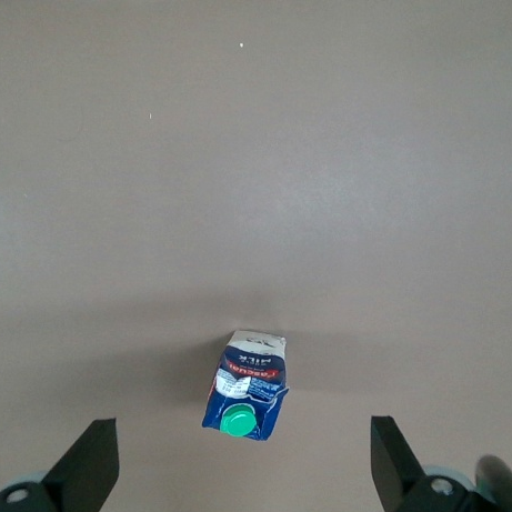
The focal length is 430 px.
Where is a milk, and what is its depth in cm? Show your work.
Pixel: (246, 389)
Opposite edges: (215, 375), (285, 394)
Apparent size = √((285 − 215)² + (394 − 375)²) = 73 px
Real size ≈ 7.1 cm
Depth = focal length × real size ÷ apparent size = 430 × 7.1 ÷ 73 = 41.8 cm
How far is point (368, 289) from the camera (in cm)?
60.6
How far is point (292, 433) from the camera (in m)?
0.62
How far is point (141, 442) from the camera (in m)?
0.62
